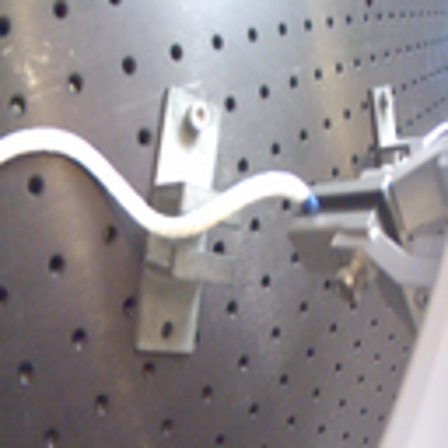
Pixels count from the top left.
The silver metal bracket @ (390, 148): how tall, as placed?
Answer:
2.8 centimetres
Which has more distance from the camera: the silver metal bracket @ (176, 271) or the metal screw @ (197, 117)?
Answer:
the metal screw
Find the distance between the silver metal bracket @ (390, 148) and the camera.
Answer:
26.3 centimetres
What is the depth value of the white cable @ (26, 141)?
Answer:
12.3 centimetres
